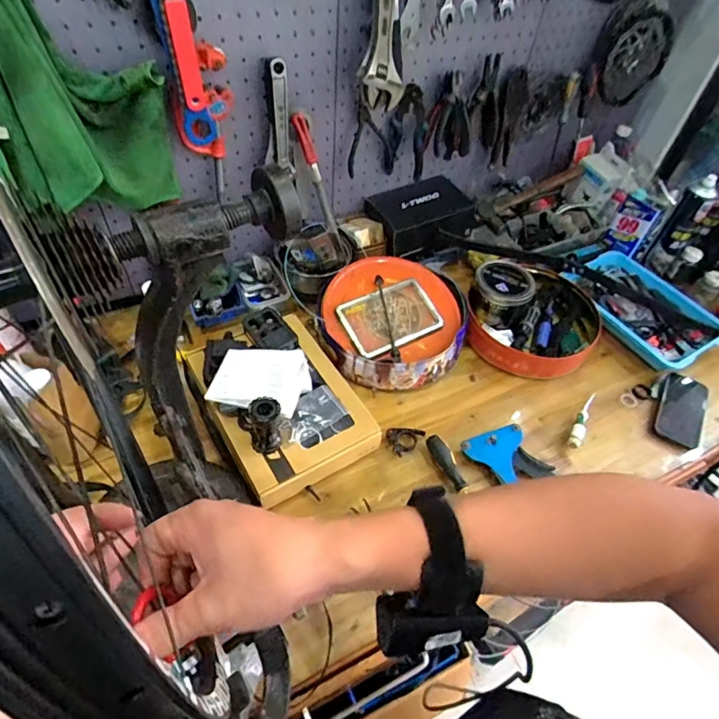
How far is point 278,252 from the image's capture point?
1028 millimetres

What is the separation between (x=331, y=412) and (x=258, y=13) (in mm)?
635

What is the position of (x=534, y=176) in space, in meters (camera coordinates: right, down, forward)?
(0.451, -0.470, 1.215)

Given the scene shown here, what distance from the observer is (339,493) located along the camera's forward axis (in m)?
0.769

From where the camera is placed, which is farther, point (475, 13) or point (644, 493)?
point (475, 13)

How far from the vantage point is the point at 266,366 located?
2.590 feet

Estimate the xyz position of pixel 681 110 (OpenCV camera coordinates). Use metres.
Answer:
(0.721, -0.560, 1.061)

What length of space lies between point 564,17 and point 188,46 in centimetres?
73.6

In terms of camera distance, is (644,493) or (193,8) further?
(193,8)

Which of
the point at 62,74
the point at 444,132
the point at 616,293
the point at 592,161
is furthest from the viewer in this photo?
the point at 592,161

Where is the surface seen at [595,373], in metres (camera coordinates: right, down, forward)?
(0.508, 0.031, 1.019)

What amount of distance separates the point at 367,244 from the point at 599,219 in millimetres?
639

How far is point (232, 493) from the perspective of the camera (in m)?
0.739

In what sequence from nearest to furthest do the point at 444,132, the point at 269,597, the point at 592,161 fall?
1. the point at 269,597
2. the point at 444,132
3. the point at 592,161

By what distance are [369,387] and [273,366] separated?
20.3 cm

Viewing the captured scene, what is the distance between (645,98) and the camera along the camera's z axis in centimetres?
109.7

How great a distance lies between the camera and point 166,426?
1.508 feet

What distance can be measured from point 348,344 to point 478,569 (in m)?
0.634

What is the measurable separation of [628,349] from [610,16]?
680 mm

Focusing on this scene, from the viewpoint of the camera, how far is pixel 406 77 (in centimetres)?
91.1

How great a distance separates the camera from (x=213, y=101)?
754 millimetres

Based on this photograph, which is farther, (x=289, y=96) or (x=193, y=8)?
(x=289, y=96)

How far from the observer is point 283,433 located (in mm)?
768
